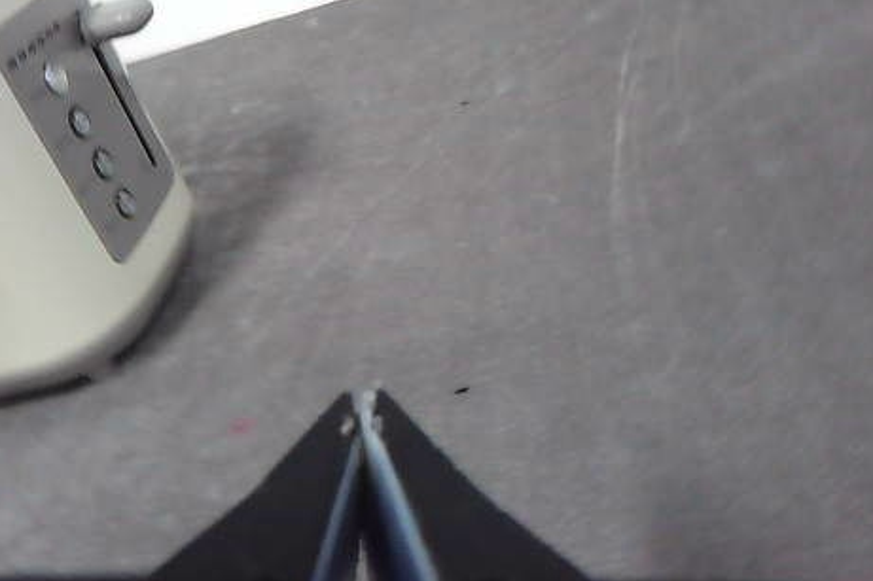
After giving the photo a quarter turn to the right, is the gripper above or below the grey knob located at <124, 16>? below
Treated as a south-up map, would the button located at <124, 199> lie to the south of the grey knob located at <124, 16>? no
